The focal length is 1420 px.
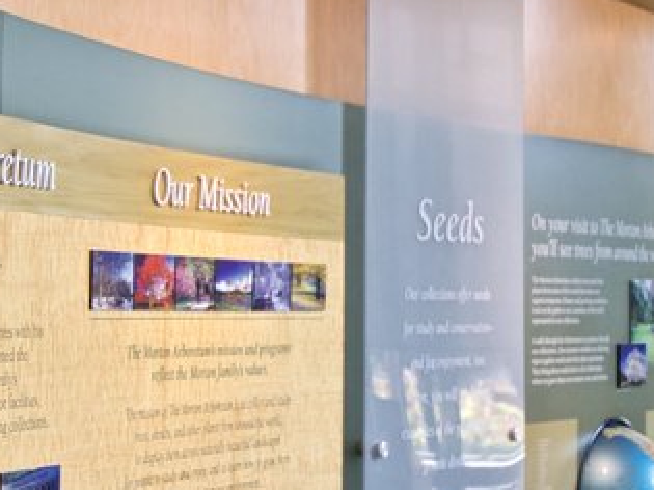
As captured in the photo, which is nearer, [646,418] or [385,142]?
[385,142]

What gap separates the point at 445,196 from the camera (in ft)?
13.5

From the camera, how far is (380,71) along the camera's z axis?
12.7 feet

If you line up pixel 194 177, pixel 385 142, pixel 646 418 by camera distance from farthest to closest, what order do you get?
pixel 646 418
pixel 385 142
pixel 194 177

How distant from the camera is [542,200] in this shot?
460 centimetres

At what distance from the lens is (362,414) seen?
3764 mm

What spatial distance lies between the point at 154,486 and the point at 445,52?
1683 millimetres

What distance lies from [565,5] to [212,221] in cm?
199

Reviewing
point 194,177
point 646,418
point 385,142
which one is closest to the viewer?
point 194,177

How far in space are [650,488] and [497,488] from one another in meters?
0.82

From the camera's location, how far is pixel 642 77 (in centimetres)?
524

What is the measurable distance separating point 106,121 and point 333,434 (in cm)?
115

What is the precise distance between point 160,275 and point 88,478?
0.48 m

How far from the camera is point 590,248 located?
486 cm

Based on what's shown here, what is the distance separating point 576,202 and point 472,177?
0.68 meters

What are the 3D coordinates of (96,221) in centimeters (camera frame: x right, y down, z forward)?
(-46, -5, 285)

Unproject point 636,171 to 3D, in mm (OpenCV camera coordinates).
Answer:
(1114, -263, 5175)

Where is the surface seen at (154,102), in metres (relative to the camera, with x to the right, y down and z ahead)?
(-0.37, -0.30, 3.08)

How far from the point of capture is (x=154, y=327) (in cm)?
304

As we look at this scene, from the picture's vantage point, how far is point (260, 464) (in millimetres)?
3398

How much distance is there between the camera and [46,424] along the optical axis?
2707 mm

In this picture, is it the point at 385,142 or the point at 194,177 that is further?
the point at 385,142

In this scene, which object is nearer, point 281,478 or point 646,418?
point 281,478
